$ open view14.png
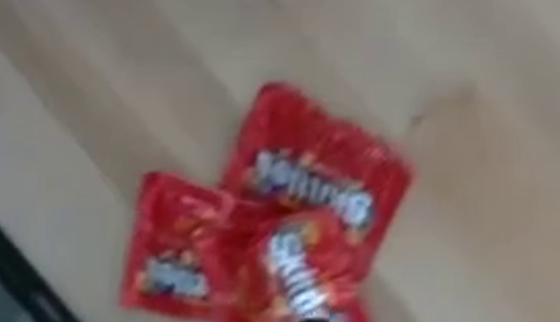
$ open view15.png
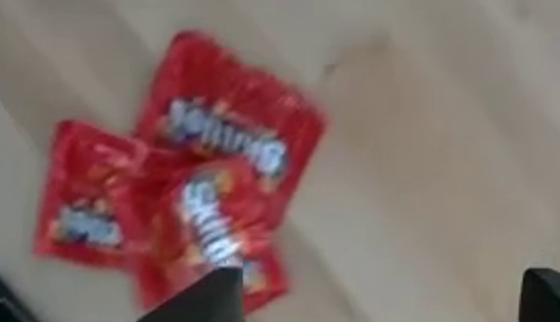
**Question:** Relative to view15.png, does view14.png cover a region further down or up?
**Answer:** up

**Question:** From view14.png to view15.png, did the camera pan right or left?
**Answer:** right

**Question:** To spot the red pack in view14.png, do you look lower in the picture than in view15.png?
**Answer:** yes

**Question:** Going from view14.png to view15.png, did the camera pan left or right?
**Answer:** right

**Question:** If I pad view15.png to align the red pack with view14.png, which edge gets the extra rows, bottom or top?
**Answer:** top

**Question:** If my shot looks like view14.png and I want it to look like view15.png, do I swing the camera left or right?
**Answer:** right

